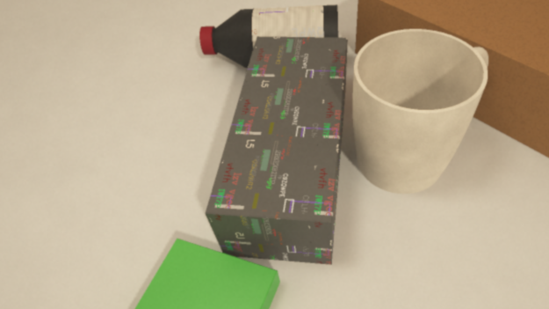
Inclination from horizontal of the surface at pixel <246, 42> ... 63°
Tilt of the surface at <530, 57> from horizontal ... 0°
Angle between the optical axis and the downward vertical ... 41°
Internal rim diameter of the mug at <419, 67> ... 8.8 cm
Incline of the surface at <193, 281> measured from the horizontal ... 0°
